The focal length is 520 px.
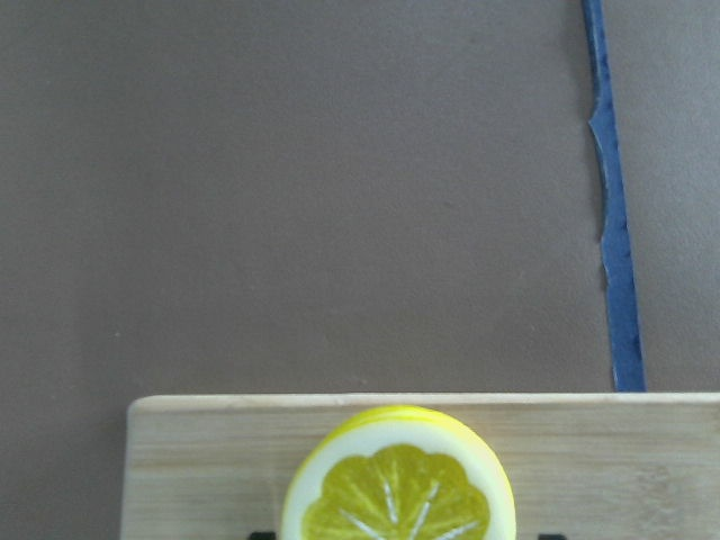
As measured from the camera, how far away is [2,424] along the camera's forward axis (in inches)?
6.86

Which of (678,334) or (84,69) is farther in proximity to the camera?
(84,69)

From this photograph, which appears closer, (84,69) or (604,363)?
(604,363)

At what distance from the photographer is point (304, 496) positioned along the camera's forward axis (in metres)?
0.132

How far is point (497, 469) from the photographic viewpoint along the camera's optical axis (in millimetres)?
136

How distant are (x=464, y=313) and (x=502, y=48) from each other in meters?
0.098

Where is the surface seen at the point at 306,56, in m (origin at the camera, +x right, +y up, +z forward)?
(-0.020, 0.078, 0.191)

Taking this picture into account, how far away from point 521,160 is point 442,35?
5.5 cm

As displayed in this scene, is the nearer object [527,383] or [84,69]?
[527,383]

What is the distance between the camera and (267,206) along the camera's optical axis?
0.183m

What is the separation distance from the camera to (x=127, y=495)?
0.156m

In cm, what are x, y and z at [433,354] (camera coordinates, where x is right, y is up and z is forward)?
(2.4, -2.9, 17.4)

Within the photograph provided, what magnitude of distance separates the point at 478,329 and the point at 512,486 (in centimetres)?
4.9

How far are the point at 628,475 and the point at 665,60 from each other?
14.4 cm

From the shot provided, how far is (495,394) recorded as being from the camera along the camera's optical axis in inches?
6.45

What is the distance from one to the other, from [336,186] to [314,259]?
0.089ft

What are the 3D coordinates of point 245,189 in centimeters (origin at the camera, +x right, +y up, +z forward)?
(-4.1, 2.8, 18.5)

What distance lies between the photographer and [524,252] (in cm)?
17.8

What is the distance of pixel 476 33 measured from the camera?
19.1cm

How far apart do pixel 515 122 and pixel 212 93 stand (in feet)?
0.362

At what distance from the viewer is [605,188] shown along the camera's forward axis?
181 mm
